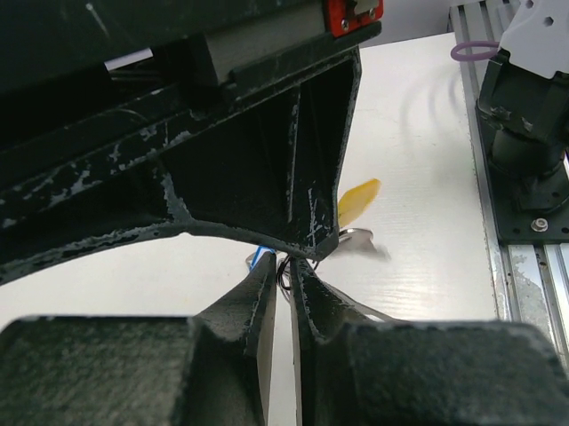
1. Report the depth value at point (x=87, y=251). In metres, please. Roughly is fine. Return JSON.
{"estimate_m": 0.06}
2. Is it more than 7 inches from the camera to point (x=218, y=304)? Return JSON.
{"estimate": false}
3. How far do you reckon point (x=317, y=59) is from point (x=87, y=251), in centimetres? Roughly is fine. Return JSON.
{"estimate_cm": 6}
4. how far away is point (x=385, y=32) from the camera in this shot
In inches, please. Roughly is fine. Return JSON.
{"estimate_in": 23}
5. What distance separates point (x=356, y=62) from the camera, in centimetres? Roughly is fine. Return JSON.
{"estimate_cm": 9}
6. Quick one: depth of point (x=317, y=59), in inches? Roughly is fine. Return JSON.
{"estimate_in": 3}
